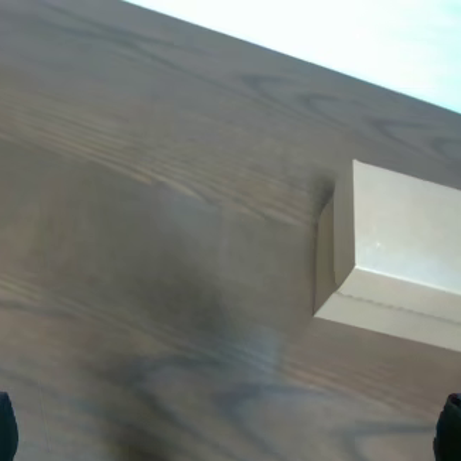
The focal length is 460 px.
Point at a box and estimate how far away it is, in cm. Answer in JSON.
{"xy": [432, 275], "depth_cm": 40.1}
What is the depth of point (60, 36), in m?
0.64
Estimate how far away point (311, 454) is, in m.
0.40
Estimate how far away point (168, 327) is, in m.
0.43
